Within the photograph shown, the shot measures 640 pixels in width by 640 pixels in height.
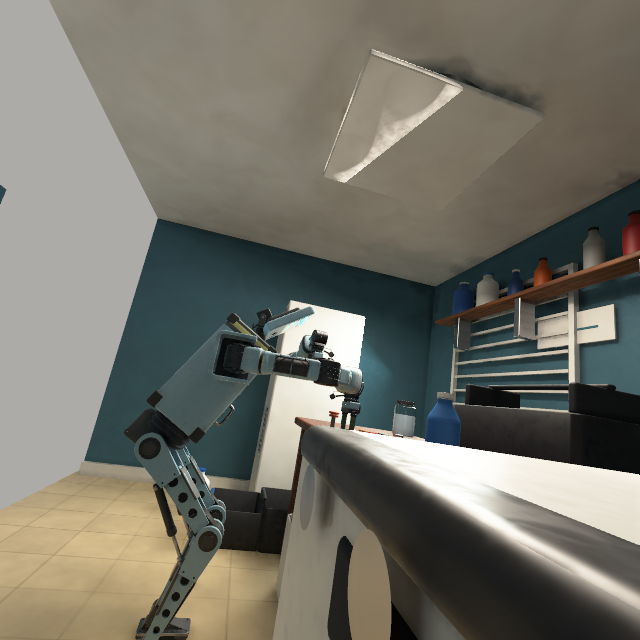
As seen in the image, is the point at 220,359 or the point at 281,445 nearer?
the point at 220,359

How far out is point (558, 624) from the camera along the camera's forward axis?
0.090 meters

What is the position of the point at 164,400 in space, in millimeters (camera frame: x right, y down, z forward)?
(-576, 298, 1251)

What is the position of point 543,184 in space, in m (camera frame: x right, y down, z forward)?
(1.484, -0.900, 2.245)

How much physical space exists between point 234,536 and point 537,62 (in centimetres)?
300.0

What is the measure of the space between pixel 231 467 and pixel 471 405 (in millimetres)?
2672

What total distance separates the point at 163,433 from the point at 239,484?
2328mm

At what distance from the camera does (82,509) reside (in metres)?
2.331

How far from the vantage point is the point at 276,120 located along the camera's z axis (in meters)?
2.086

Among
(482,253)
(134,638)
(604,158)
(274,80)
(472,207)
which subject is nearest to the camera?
(134,638)

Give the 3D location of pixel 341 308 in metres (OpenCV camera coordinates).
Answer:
(0.250, -0.134, 3.931)

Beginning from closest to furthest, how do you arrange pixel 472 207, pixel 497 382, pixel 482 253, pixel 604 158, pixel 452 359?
pixel 604 158 < pixel 472 207 < pixel 497 382 < pixel 482 253 < pixel 452 359

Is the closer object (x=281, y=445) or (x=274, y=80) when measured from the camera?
(x=274, y=80)

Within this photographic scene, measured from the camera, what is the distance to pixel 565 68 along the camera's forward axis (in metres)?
1.525

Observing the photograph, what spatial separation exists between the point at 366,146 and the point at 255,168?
0.957 meters

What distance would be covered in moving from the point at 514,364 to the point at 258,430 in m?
2.453

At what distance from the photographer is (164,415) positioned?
1301 mm

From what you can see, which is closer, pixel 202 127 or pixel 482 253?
pixel 202 127

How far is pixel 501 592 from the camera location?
109 mm

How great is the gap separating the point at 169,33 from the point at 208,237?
2.197 meters

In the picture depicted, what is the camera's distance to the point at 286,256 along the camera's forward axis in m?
3.905

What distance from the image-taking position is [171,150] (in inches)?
99.46

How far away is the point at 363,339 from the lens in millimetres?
3918
